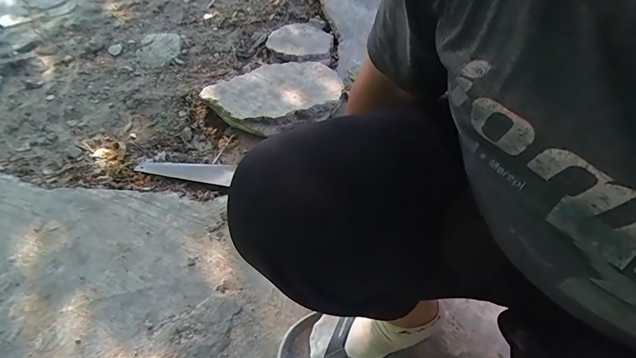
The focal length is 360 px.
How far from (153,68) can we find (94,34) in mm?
388

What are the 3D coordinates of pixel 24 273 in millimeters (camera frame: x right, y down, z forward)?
(-569, 184, 691)

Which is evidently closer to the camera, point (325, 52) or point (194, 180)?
point (194, 180)

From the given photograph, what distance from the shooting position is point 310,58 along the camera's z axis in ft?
3.583

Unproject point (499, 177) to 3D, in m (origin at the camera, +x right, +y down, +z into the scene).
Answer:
(0.138, -0.001, 0.270)

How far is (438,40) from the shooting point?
27.5 centimetres

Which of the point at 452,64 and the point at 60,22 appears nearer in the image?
the point at 452,64

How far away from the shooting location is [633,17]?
158 mm

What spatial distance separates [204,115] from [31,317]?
57.4 cm

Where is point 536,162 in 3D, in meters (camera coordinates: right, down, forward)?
(0.134, -0.010, 0.219)

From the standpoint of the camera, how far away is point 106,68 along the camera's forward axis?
1126mm

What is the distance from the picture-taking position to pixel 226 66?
3.670 ft

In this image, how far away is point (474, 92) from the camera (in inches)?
9.42

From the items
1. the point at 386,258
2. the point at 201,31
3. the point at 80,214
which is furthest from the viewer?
the point at 201,31

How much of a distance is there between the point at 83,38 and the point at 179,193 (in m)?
0.865

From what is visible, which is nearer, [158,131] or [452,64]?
[452,64]

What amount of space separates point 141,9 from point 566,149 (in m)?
1.627

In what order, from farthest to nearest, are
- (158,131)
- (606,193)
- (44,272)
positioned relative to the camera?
(158,131), (44,272), (606,193)

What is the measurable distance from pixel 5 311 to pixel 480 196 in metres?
0.822

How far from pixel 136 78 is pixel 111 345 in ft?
2.503

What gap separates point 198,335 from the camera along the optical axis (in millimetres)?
630

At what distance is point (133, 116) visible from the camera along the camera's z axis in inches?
38.58

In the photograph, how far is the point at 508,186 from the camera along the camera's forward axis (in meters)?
0.268
